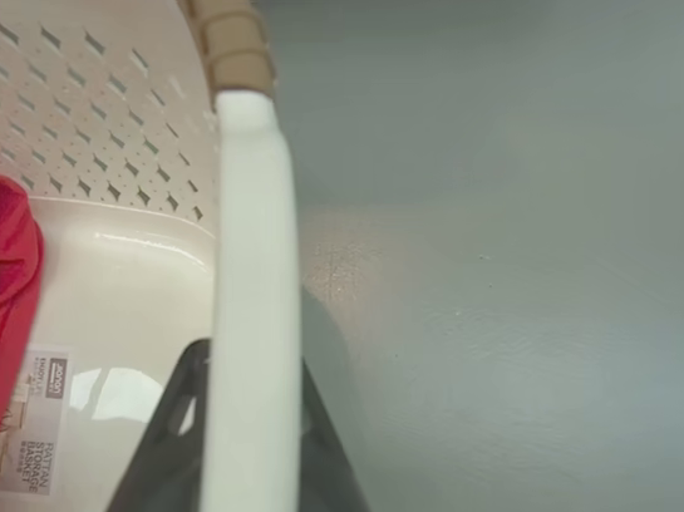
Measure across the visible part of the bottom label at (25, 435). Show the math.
Real span ≈ 5.3 cm
Opposite edges: (16, 495), (39, 348)
Apparent span = √((39 - 16)² + (495 - 348)²) = 149 px
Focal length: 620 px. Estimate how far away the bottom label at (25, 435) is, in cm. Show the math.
Distance from the camera = focal length · real span / apparent span = 620 · 5.3 / 149 = 22.1 cm
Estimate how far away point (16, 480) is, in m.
0.218
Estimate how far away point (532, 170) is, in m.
0.221
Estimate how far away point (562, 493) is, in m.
0.202
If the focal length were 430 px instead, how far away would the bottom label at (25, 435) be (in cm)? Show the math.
Distance from the camera = focal length · real span / apparent span = 430 · 5.3 / 149 = 15.3 cm
